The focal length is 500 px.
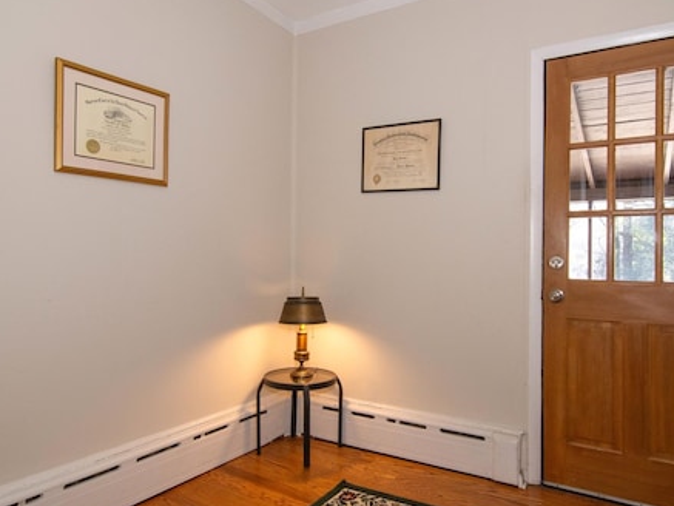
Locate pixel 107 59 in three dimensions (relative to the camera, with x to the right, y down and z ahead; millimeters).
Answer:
(-978, -825, 2163)

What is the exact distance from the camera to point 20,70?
1883 mm

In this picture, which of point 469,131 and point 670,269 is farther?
point 469,131

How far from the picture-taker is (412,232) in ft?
9.04

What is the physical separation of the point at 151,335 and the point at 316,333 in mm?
1069

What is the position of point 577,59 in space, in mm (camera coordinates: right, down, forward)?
(1152, -925, 2336)

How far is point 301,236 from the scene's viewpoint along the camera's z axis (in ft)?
10.4

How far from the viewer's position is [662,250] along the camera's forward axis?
2.13m

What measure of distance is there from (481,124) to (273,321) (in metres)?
1.65

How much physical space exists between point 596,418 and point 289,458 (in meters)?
1.58

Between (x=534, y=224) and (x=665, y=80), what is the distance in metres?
0.83

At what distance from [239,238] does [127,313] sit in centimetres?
77

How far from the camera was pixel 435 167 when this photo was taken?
8.78ft

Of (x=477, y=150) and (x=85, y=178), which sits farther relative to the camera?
(x=477, y=150)

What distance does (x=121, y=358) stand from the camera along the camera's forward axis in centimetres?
222

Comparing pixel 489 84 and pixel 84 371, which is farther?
pixel 489 84

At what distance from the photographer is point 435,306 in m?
2.68

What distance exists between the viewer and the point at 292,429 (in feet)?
10.1

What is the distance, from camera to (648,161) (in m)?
2.17

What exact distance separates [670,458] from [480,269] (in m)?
1.17

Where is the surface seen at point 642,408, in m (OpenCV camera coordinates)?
(1.37, 0.70, 2.17)
